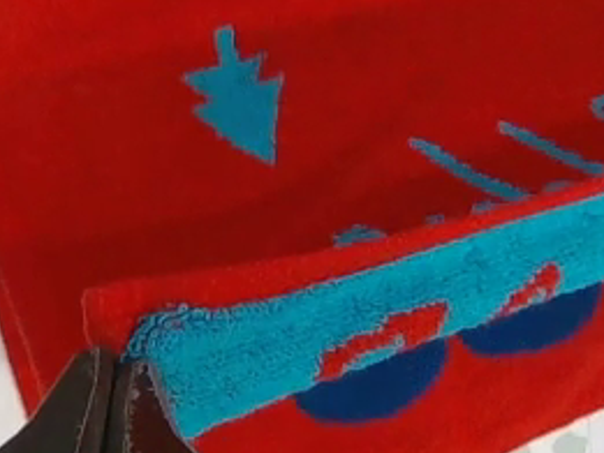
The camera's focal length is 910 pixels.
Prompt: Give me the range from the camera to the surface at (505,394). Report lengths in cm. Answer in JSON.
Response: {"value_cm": 30.5}

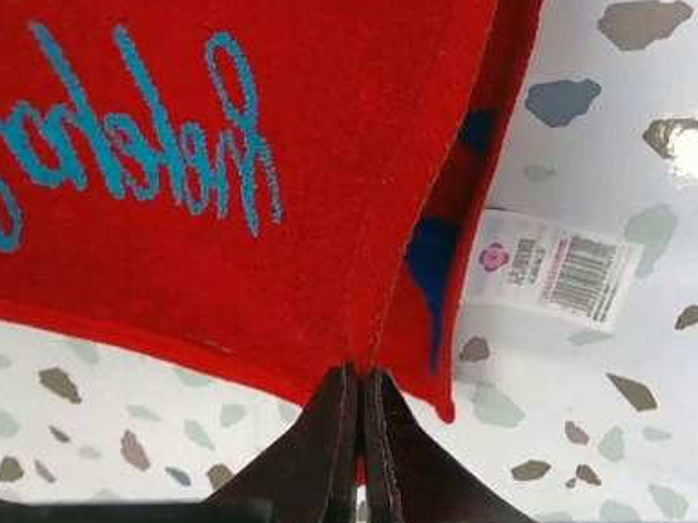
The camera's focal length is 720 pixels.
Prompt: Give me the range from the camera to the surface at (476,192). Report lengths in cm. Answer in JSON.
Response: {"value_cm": 19.9}

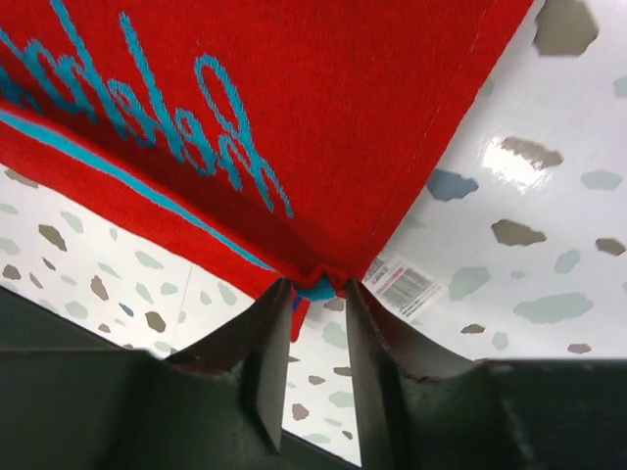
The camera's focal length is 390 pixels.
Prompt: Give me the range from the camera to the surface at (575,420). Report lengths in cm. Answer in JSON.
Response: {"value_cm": 3.0}

